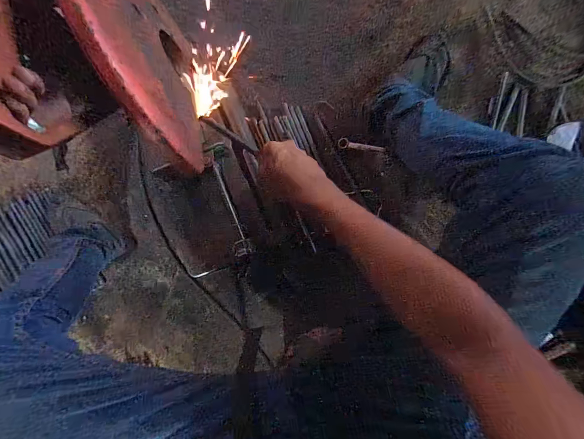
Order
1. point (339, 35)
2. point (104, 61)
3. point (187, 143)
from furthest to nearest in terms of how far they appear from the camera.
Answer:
1. point (339, 35)
2. point (187, 143)
3. point (104, 61)

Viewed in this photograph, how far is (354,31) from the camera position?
0.731 m

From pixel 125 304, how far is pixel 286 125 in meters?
0.630

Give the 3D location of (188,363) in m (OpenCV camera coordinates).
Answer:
(-0.262, 0.365, 0.750)

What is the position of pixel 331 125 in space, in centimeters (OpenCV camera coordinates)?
(9.6, -22.9, 72.1)

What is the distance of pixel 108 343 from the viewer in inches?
30.39

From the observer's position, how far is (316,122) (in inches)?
28.82

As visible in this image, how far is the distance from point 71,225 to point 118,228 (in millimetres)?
104

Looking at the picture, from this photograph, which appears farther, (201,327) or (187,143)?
(201,327)

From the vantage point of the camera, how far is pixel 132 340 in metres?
0.776

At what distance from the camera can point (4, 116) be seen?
0.779 feet

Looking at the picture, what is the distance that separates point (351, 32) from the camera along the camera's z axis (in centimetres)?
73.3

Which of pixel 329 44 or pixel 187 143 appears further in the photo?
pixel 329 44

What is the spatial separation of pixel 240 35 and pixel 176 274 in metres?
0.632

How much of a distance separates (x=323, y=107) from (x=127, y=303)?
0.716m

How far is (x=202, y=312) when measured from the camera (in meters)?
0.761

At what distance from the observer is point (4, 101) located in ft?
0.776

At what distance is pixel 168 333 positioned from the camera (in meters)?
0.770

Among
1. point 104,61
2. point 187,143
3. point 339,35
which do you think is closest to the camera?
point 104,61

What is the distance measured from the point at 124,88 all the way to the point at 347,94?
55.4 cm

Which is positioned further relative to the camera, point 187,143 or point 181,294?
point 181,294

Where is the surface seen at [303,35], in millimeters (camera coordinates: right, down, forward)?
(29, -469, 754)

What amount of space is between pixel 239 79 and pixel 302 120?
0.656 ft
